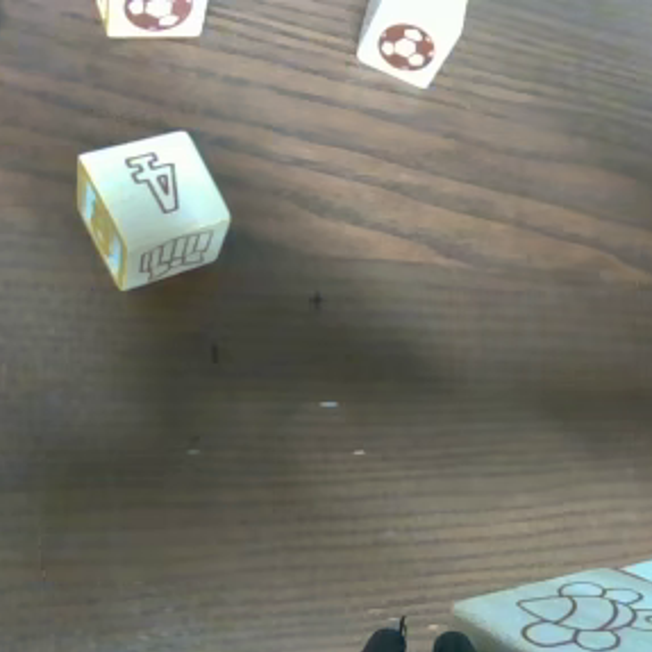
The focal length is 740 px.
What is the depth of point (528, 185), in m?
0.292
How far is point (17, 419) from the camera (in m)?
0.194
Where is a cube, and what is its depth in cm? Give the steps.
Position in the image: (148, 196)
Edge pixels: (131, 143), (174, 272)
Apparent size = √((174 - 131)² + (272 - 143)²) = 136 px
Actual size ≈ 3.6 cm
Distance from the camera = focal length × actual size / apparent size = 740 × 3.6 / 136 = 19.6 cm
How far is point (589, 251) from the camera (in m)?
0.296
